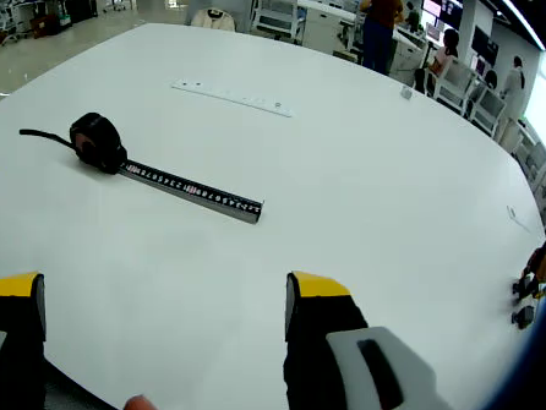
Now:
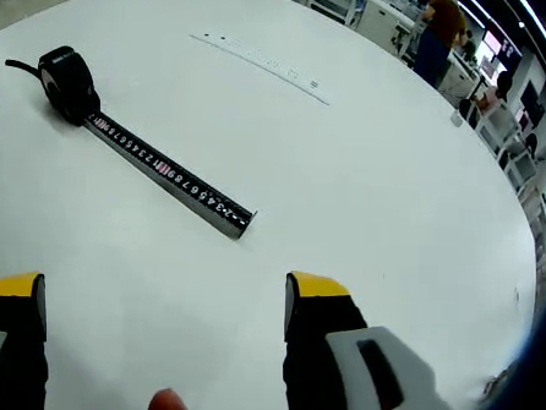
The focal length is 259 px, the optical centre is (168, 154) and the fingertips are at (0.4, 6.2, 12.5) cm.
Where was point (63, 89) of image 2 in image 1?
[98, 147]
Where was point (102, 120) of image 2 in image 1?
[132, 166]
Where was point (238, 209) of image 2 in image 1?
[250, 203]
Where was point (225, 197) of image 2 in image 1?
[240, 197]
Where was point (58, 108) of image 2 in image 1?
[92, 163]
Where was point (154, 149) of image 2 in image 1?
[180, 178]
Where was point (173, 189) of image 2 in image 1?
[202, 201]
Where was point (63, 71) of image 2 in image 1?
[97, 133]
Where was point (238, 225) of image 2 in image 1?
[255, 213]
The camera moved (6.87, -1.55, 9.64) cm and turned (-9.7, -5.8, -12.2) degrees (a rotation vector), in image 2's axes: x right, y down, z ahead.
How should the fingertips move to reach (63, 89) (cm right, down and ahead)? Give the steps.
In image 1: (98, 147)
Lens distortion: too large to triangulate
Depth ≈ 27.4 cm
Right of the camera ≈ -12.1 cm
Down from the camera ≈ -7.5 cm
From the fingertips = (right, down, depth) − fingertips = (-12.1, -7.5, 27.4) − (0.4, 6.2, 12.5) = (-12.5, -13.7, 14.9) cm
Is that point where the fingertips would close? no
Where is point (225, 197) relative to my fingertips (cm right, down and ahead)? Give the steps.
In image 1: (240, 197)
Lens distortion: small
Without the rotation = (240, 197) rotated by (9.7, 5.8, 12.2) degrees = (261, 171)
Shift in x = 261 − 225 = 36 px
Pixels from centre = 261 − 168 = 93 px
Depth = (focal length × move right − pixels from centre × move ahead) ÷ shift = (259 × 6.87 − 93 × 9.64) ÷ 36 = (1779.33 − 896.52) ÷ 36 = 882.81 ÷ 36 = 24.5 cm
Right of the camera ≈ 5.6 cm
Down from the camera ≈ 4.2 cm
From the fingertips = (right, down, depth) − fingertips = (5.6, 4.2, 24.5) − (0.4, 6.2, 12.5) = (5.2, -2.0, 12.0) cm
Is that point where the fingertips would close? no
